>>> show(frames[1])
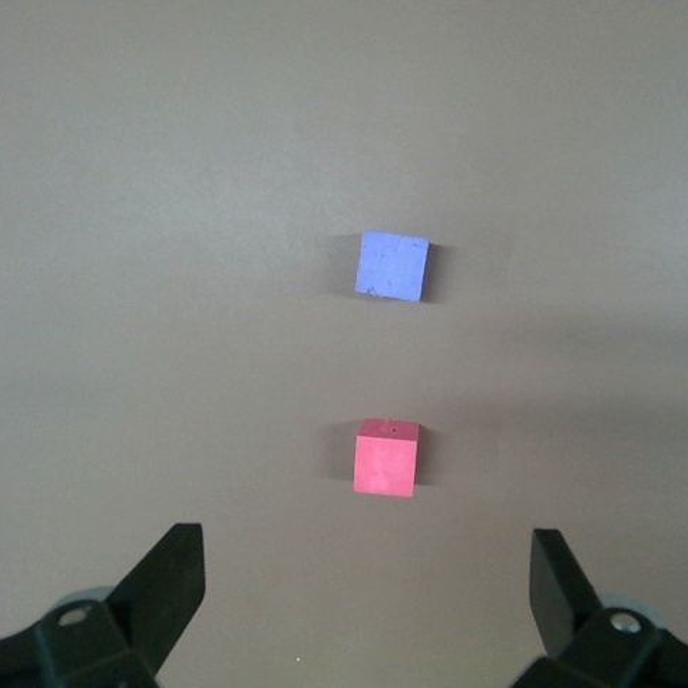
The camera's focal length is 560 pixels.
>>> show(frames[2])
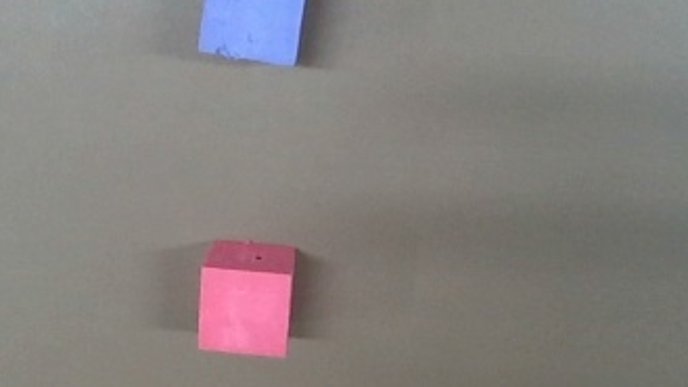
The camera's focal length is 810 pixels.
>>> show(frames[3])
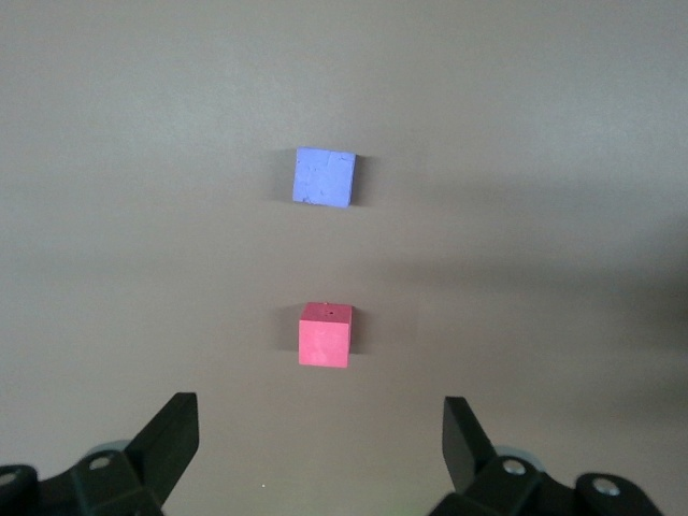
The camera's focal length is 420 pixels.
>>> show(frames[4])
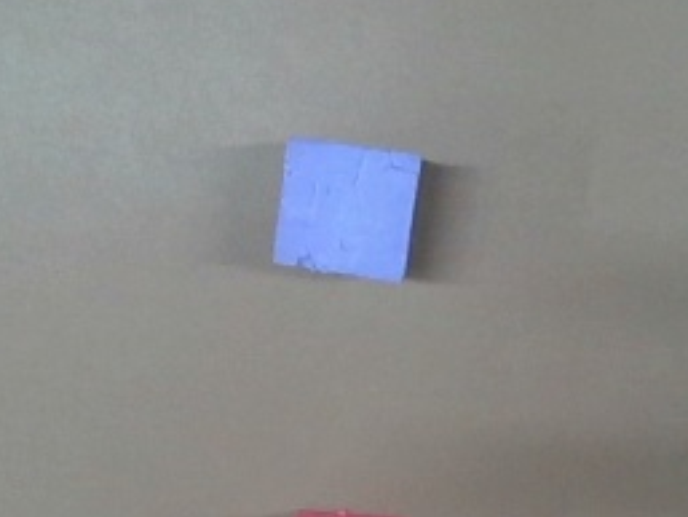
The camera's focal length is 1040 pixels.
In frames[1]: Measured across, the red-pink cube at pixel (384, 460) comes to 6.4 cm.
